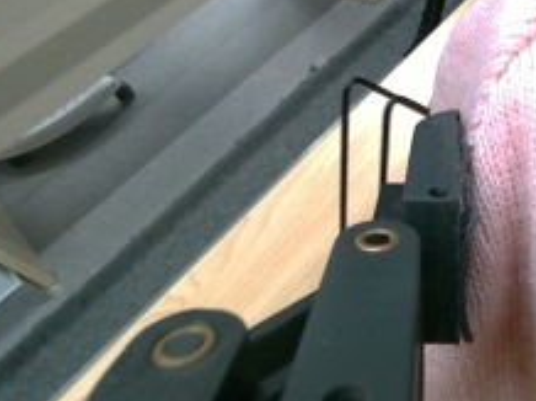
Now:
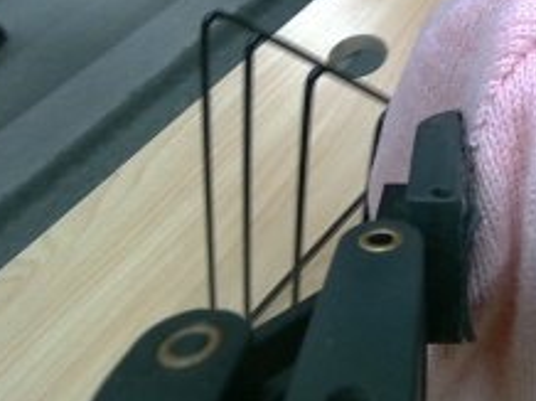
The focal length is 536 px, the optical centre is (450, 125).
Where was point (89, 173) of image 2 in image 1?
[202, 216]
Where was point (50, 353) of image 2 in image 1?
hidden
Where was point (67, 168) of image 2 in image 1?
[184, 212]
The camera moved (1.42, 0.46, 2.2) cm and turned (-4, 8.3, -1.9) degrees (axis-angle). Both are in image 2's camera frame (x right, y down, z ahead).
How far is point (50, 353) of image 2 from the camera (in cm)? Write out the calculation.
In image 1: hidden, so can't triangulate
Depth: about 30.8 cm
